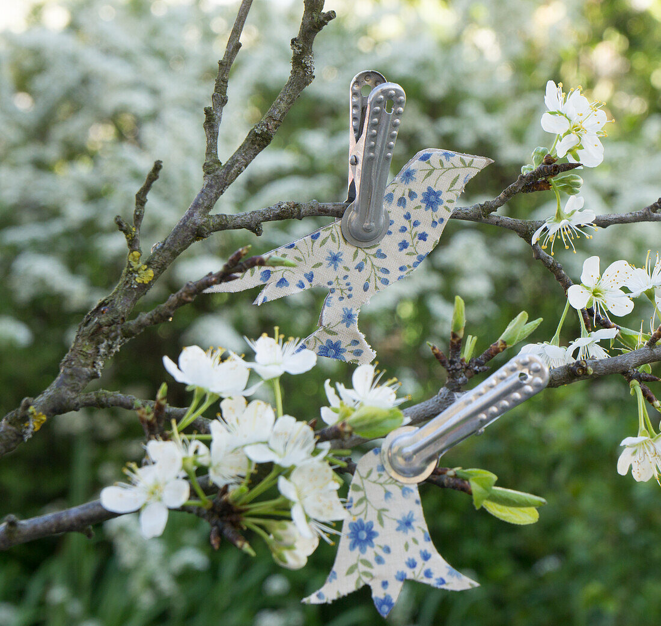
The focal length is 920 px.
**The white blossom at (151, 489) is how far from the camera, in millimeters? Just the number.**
272

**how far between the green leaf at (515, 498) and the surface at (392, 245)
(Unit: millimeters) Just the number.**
109

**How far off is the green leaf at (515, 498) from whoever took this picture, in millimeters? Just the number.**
302

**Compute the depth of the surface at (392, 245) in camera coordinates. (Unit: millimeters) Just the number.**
356

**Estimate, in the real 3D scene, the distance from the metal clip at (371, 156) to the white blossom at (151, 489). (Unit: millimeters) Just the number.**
139

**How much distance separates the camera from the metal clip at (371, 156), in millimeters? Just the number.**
327

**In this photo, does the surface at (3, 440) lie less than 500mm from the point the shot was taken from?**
Yes.

